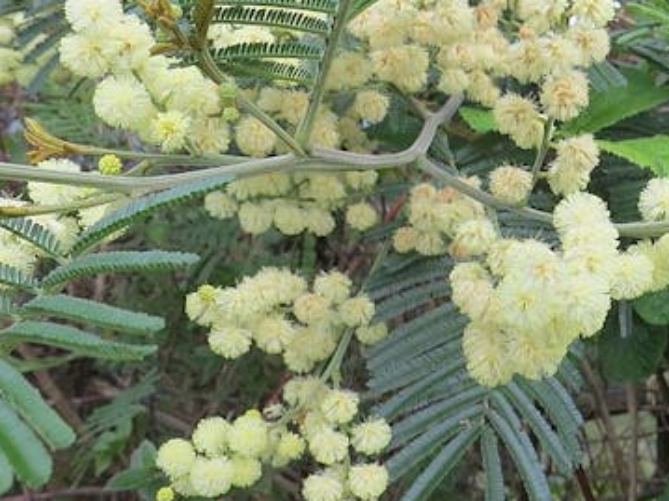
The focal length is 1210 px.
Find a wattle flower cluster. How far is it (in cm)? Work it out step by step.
Pixel: (222, 116)
Edges: (66, 19), (375, 209)
Span in pixels = √((375 - 66)² + (209 - 19)²) = 363 px
Actual span ≈ 6.2 cm
Distance from the camera = focal length · actual span / span in pixels = 1210 · 6.2 / 363 = 20.7 cm
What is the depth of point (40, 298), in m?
0.17
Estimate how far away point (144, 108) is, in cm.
19.8
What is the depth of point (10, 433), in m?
0.15
